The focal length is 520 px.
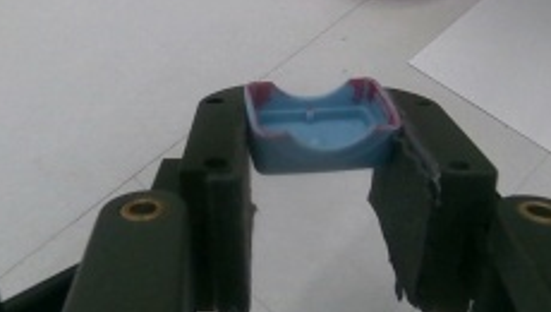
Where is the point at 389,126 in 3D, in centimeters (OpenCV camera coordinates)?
(1.7, -0.4, 7.9)

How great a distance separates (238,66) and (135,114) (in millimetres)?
42

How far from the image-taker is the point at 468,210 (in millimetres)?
68

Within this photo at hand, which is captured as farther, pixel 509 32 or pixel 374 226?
pixel 509 32

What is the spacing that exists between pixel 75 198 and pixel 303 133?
0.362 feet

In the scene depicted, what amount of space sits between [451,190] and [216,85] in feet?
0.44

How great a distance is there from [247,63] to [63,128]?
0.07m

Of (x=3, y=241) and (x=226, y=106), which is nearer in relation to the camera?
(x=226, y=106)

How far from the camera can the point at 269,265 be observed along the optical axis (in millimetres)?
150

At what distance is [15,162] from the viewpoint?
0.579 feet

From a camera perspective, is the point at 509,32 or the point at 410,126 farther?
the point at 509,32

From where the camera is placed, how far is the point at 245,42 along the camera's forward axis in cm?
20.4

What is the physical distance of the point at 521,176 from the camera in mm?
162

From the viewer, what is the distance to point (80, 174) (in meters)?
0.17

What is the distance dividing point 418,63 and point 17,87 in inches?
5.87

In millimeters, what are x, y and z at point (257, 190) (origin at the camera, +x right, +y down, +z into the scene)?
(-6, 11, 164)

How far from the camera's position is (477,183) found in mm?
67

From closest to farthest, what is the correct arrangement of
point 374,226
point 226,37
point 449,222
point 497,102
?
point 449,222 → point 374,226 → point 497,102 → point 226,37

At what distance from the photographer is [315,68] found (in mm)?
194

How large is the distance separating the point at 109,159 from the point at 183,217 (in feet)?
0.38

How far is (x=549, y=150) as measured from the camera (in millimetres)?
167

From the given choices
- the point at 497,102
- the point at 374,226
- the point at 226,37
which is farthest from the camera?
the point at 226,37

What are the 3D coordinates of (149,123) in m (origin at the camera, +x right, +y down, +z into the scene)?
(-0.044, -0.011, 0.183)
